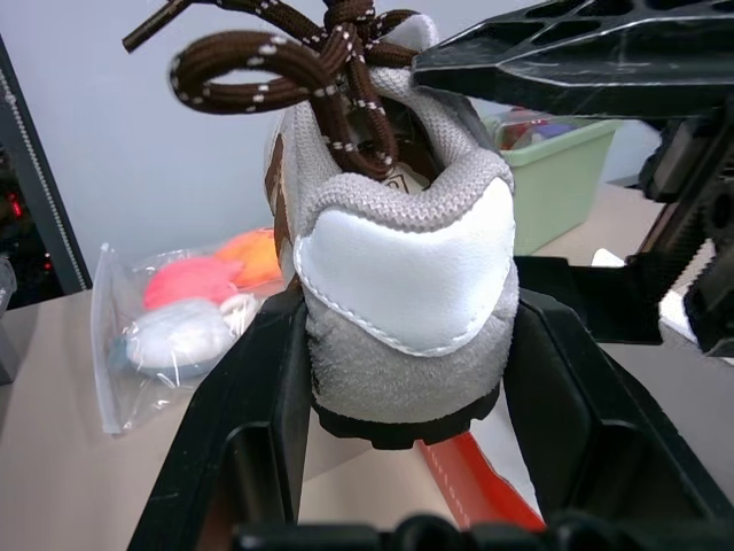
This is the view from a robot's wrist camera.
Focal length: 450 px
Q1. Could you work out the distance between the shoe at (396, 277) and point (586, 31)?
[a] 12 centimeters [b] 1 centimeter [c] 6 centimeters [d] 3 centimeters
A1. c

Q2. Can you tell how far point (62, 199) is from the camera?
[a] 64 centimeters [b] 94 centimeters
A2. a

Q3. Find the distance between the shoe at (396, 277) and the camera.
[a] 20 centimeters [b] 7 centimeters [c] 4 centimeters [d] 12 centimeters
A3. b

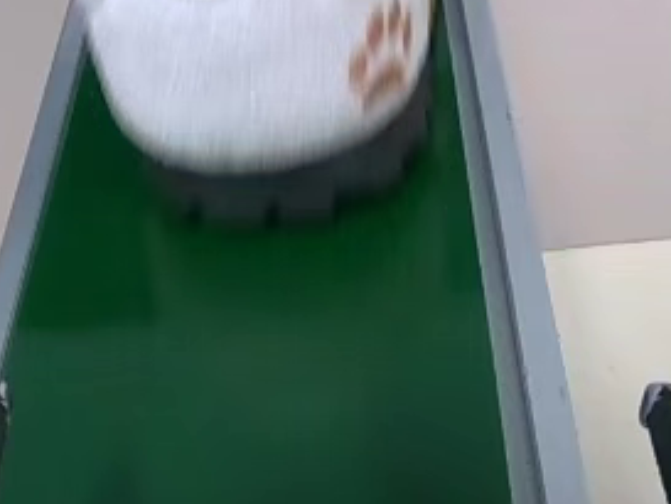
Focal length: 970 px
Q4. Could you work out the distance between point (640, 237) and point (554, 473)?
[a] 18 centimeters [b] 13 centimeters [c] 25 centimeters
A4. b

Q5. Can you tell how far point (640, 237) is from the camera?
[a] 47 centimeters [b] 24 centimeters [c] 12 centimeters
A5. b

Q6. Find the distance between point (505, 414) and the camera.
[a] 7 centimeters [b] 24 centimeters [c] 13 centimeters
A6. c

